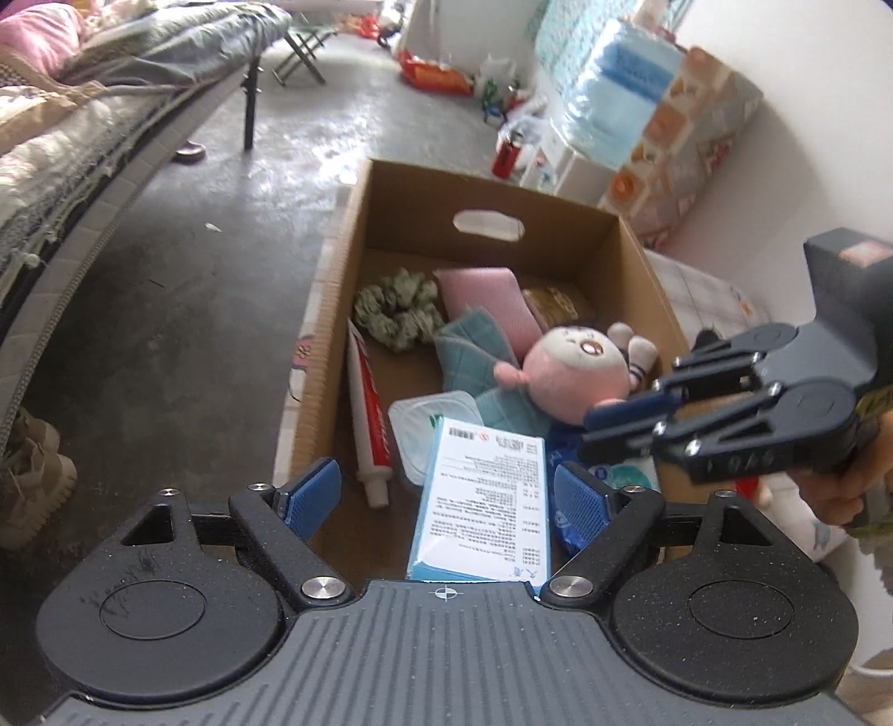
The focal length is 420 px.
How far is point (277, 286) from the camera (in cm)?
89.6
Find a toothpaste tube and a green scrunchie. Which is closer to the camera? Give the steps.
Toothpaste tube: pixel (370, 412), depth ≈ 30.5 cm
Green scrunchie: pixel (397, 308), depth ≈ 38.4 cm
Comparison: 30.5 < 38.4
Closer to the camera: toothpaste tube
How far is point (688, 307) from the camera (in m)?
0.549
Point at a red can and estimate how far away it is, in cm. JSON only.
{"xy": [505, 157], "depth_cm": 139.5}
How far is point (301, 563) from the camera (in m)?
0.064
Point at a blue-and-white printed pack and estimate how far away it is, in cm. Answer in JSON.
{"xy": [483, 503], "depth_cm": 21.3}
